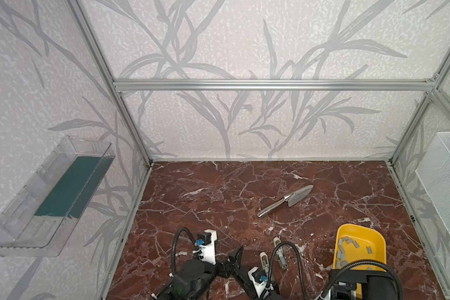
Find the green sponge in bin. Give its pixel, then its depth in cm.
(70, 198), 62.6 cm
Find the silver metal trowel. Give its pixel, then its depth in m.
(292, 198), 1.081 m
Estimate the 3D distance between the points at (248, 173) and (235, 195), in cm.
14.0
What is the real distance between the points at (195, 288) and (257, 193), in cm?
55.2
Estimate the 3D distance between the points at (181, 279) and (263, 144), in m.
0.77
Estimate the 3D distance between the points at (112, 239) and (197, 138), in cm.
54.0
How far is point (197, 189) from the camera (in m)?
1.13
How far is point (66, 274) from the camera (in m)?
0.77
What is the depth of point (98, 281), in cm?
91.3
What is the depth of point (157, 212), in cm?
105.7
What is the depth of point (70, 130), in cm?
78.3
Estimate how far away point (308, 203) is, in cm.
108.5
